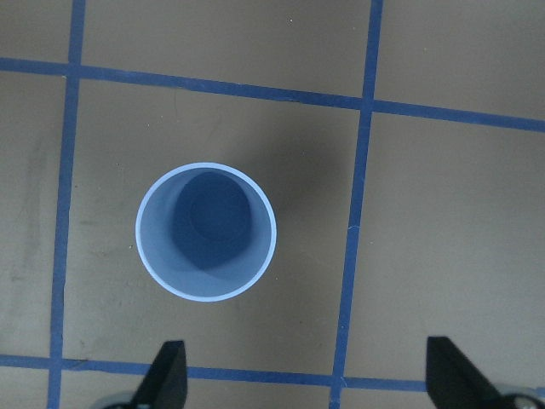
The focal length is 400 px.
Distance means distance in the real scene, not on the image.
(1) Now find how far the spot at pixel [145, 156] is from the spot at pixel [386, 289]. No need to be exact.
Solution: 0.23 m
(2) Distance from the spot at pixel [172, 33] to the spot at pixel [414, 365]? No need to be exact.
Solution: 0.35 m
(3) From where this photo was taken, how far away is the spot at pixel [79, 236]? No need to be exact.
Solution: 0.32 m
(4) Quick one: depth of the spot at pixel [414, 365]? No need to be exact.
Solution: 0.35 m
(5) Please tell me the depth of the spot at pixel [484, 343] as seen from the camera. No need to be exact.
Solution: 0.35 m
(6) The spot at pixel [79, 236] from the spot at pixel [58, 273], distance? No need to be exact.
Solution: 0.03 m
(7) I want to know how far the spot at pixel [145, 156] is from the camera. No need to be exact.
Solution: 0.32 m
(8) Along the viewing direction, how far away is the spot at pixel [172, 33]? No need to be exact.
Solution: 0.31 m
